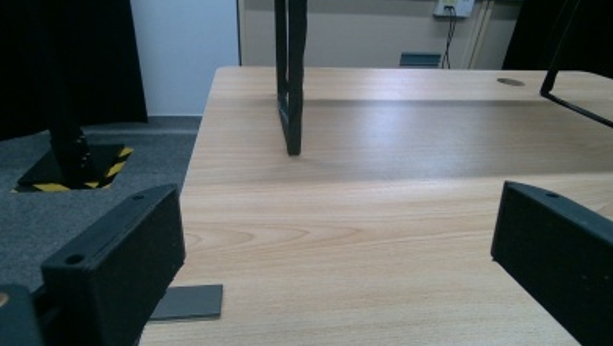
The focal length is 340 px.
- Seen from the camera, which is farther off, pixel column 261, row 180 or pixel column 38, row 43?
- pixel column 38, row 43
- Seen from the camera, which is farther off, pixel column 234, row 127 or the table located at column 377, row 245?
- pixel column 234, row 127
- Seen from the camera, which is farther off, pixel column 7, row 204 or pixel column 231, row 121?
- pixel column 7, row 204
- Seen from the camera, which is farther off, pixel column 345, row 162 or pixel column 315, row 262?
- pixel column 345, row 162
